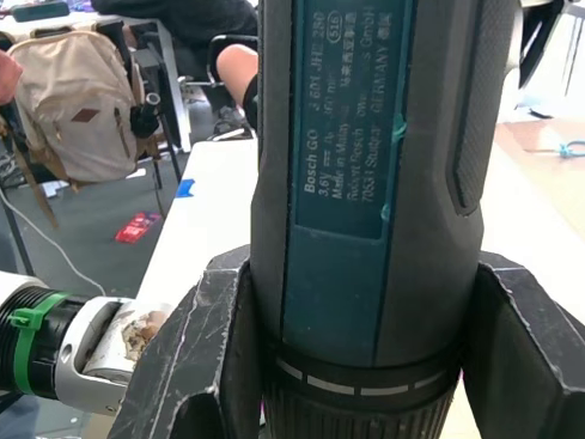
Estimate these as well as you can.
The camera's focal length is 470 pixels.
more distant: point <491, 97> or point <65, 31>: point <65, 31>
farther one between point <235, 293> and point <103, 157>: point <103, 157>
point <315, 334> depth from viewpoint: 72mm
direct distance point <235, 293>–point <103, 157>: 1349mm
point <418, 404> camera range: 75mm
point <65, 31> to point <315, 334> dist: 1330mm
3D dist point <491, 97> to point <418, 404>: 49mm
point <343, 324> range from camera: 69mm
